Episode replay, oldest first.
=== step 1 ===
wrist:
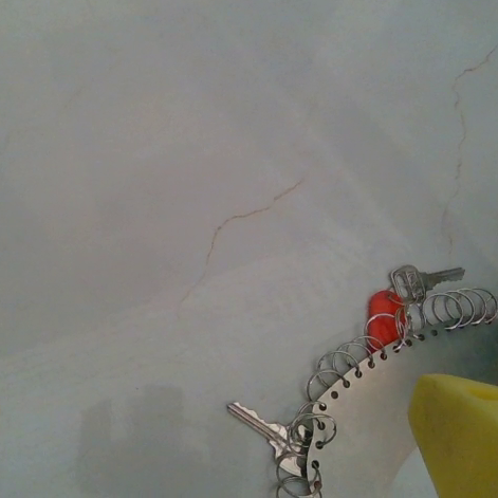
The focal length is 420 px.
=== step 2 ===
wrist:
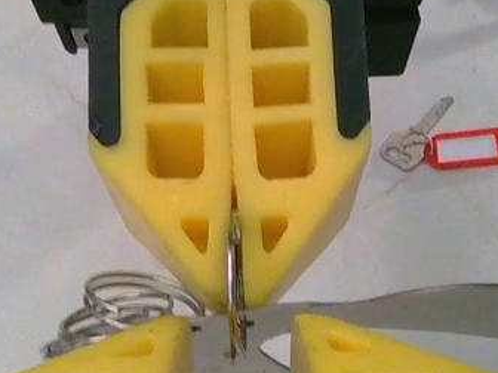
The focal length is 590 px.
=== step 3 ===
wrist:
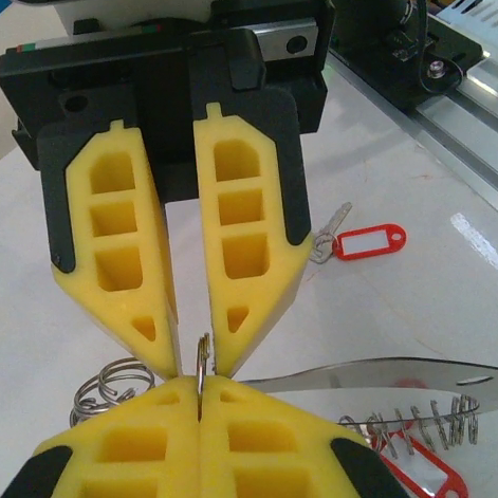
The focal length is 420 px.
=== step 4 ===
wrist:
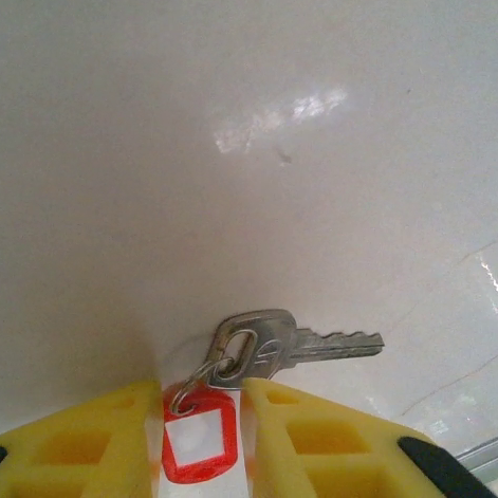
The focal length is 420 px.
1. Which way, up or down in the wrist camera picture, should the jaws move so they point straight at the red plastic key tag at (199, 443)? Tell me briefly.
Go down.
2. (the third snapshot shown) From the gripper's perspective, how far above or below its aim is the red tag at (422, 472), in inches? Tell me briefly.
The red tag at (422, 472) is 5.2 inches down.
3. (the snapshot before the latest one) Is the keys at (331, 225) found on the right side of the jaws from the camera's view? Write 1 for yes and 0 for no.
1
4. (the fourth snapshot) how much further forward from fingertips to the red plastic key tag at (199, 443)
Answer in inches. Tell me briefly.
It's 0.5 inches.
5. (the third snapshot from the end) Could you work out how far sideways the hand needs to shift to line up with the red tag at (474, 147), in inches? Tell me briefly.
5.0 inches to the right, approximately.
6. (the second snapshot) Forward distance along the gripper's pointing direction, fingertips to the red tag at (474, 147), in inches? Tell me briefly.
Something like 8.1 inches.
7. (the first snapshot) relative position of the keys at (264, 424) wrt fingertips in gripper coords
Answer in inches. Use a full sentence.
I'd say 1.4 inches to the right, 4.5 inches down and 3.6 inches forward.
